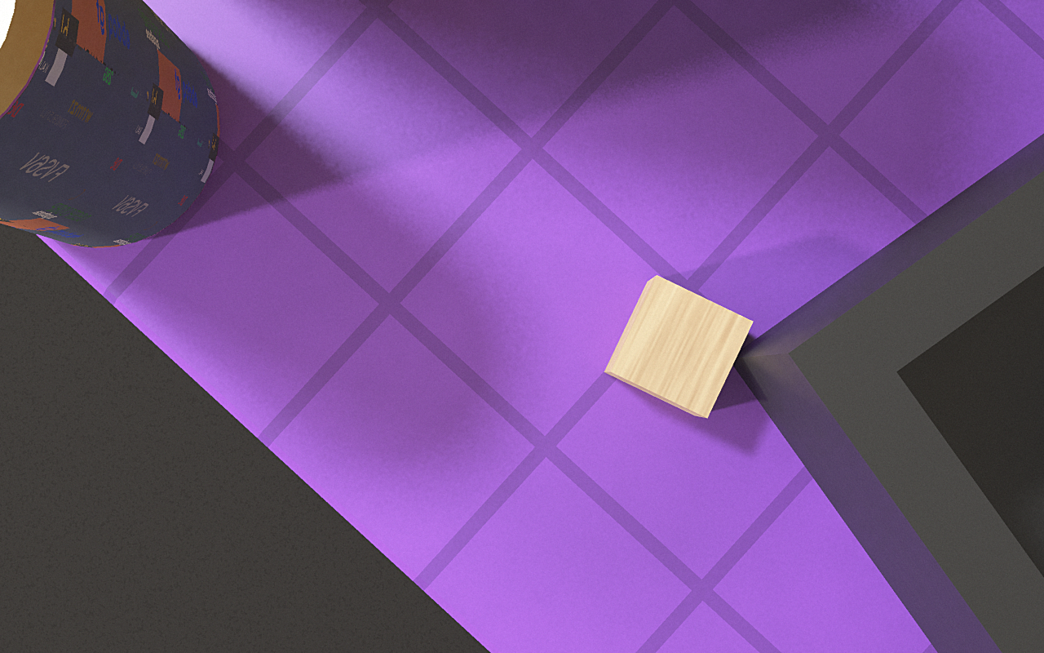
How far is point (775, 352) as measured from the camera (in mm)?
291

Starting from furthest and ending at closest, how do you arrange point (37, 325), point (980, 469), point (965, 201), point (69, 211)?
1. point (37, 325)
2. point (980, 469)
3. point (965, 201)
4. point (69, 211)

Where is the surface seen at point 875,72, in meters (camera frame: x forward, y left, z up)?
(0.351, -0.080, 0.057)

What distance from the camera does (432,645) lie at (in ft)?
3.65

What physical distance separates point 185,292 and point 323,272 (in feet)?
0.10

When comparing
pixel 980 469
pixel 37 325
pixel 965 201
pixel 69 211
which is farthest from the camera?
pixel 37 325

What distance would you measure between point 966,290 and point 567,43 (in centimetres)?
11.7

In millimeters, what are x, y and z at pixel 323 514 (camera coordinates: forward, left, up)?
(1115, 142, -135)

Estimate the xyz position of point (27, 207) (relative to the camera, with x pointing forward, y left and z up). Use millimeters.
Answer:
(271, 86, 21)

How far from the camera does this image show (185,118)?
30.9 cm

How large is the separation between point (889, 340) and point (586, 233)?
3.69 inches

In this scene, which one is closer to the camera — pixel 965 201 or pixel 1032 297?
pixel 965 201

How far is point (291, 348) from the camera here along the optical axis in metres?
0.35

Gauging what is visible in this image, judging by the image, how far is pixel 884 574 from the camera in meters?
0.34

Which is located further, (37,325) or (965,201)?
(37,325)

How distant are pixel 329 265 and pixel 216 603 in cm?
81.1

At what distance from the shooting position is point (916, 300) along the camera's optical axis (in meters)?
0.27

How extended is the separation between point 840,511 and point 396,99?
13.5 cm

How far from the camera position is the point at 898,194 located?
35.0cm

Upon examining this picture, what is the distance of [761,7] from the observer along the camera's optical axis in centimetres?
35.1

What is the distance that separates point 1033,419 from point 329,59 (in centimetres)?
17.7

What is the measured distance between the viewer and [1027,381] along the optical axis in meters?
0.35
